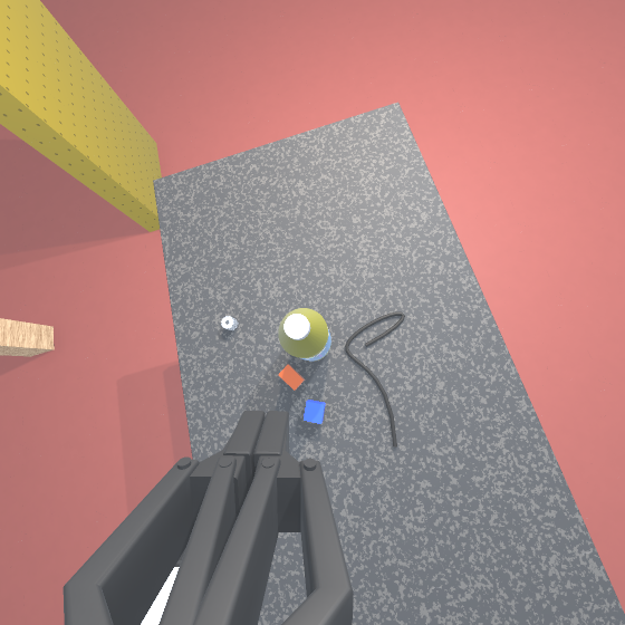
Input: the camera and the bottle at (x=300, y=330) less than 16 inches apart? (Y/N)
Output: Y
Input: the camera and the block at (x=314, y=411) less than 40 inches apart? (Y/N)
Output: Y
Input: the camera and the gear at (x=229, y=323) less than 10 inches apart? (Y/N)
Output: N
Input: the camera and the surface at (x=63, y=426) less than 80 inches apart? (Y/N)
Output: Y
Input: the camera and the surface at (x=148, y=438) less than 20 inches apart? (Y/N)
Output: N
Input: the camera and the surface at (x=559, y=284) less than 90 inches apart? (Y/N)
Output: Y
